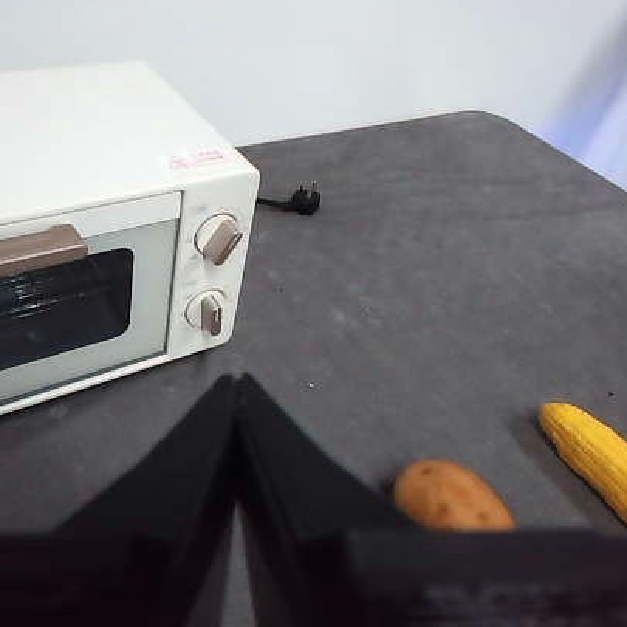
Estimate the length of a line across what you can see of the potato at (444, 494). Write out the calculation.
Physical size ~ 7.1 cm
Edge pixels: (392, 494), (496, 494)
Apparent size = 496 - 392 = 104 px
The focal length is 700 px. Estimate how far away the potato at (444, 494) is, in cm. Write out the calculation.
Distance from the camera = focal length * physical size / apparent size = 700 * 7.1 / 104 = 47.8 cm
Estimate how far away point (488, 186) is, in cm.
96.4
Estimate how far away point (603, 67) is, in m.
1.298
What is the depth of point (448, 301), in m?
0.752
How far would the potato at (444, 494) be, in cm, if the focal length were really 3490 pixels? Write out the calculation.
Distance from the camera = focal length * physical size / apparent size = 3490 * 7.1 / 104 = 238.3 cm
